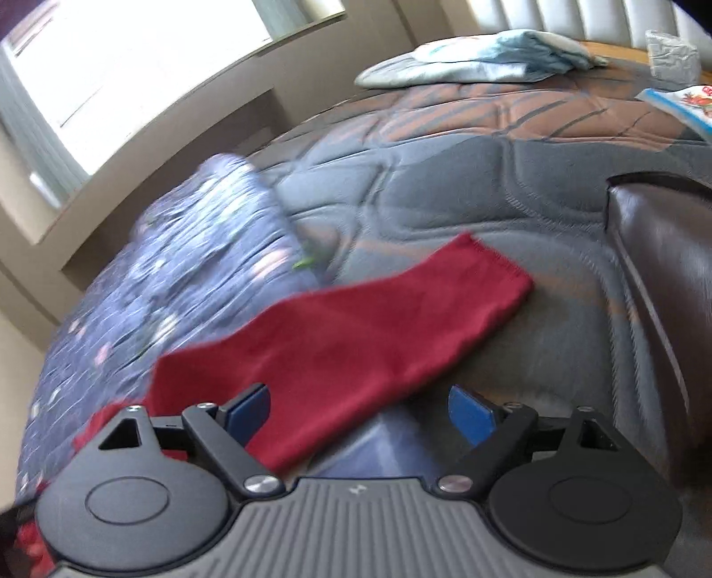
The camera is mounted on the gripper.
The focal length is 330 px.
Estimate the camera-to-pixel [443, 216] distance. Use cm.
About 30.2 centimetres

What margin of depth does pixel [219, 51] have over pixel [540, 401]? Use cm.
About 120.1 centimetres

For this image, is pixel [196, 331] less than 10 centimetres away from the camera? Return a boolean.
False

